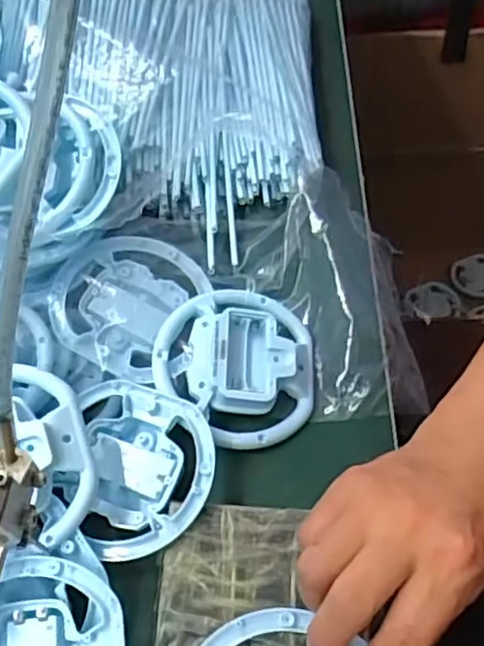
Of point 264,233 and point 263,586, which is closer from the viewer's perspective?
point 263,586

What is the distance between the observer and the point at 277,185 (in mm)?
490

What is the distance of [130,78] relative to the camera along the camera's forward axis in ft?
1.52

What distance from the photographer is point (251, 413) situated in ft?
1.31

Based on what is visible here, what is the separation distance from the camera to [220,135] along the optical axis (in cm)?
47.7

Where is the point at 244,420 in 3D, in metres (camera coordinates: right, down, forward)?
(0.001, 0.059, 0.396)

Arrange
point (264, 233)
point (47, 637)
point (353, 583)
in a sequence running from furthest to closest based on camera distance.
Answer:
1. point (264, 233)
2. point (47, 637)
3. point (353, 583)

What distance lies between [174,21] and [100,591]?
1.413ft

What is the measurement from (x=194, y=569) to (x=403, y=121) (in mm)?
979

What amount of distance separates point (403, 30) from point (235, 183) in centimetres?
66.0

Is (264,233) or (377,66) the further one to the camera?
(377,66)

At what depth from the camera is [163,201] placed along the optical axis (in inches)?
18.36

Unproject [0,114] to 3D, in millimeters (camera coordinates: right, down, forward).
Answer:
(-151, -130, 408)

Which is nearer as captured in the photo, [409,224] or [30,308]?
[30,308]

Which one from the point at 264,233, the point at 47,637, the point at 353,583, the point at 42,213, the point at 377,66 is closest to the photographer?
the point at 353,583

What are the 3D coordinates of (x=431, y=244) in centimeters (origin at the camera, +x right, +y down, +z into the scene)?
(39.4, -16.1, 143.8)

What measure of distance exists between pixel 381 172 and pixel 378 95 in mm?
181

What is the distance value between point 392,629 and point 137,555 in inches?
5.37

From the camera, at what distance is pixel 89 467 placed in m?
0.34

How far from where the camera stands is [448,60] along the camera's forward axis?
3.459 feet

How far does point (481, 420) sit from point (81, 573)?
213mm

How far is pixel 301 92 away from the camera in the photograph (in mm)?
503

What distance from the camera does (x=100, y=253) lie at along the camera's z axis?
1.430 feet
